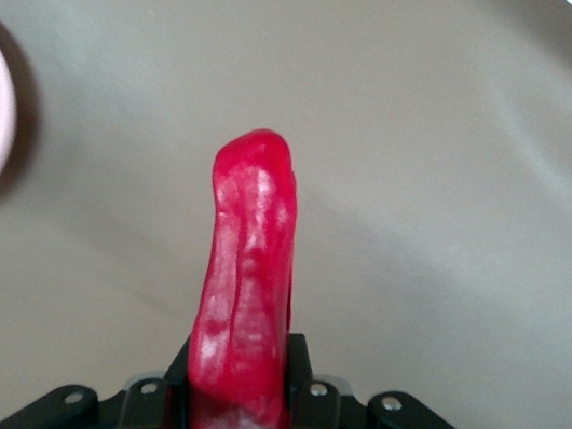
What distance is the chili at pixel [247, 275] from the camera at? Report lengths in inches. ~4.8 in.
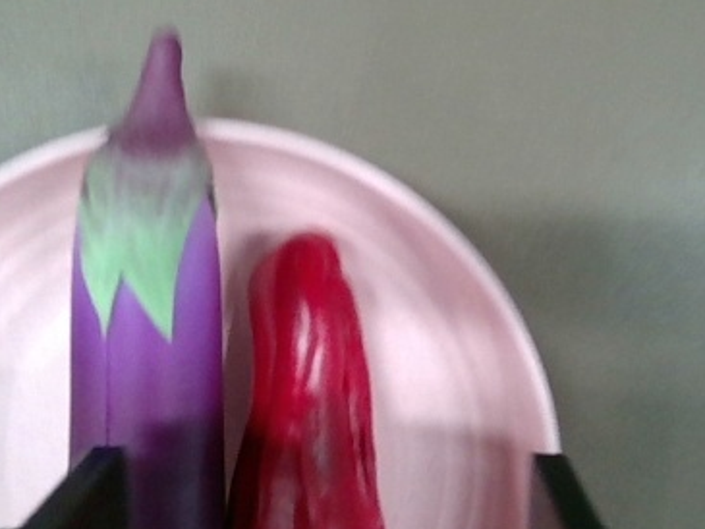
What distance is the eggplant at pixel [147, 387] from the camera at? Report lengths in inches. ~6.8 in.
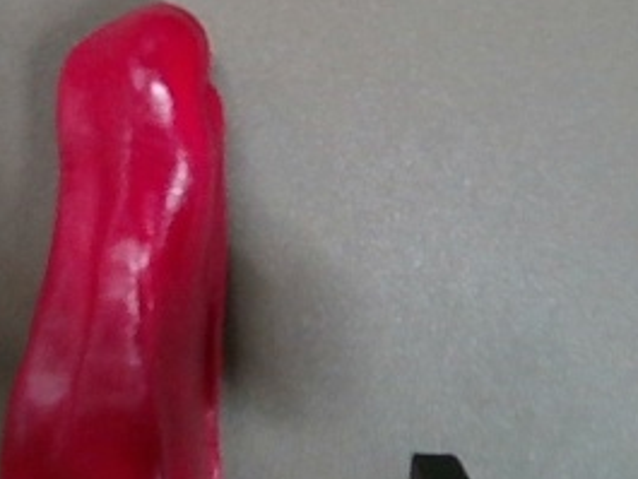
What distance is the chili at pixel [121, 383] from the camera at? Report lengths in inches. ~5.4 in.
